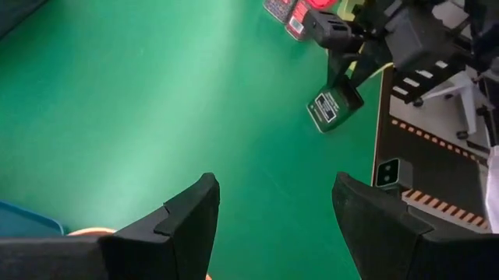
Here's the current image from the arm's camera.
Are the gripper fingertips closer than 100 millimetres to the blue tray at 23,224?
Nope.

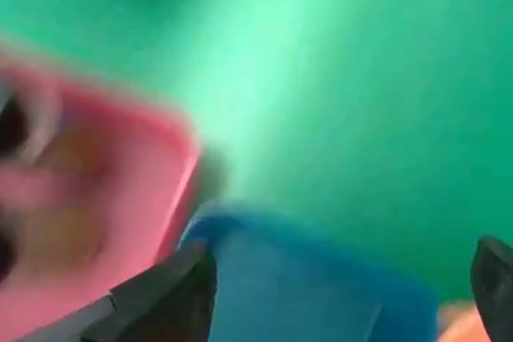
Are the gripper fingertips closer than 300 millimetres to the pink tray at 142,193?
Yep.

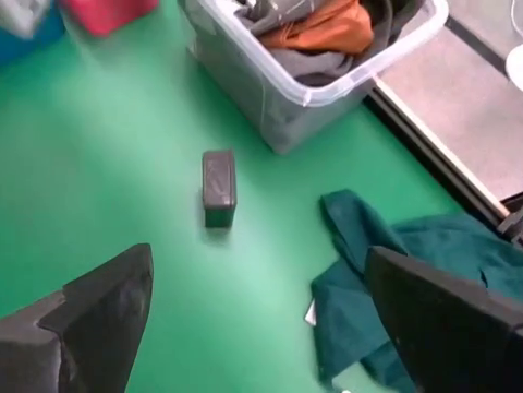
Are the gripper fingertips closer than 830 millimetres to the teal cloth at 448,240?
Yep.

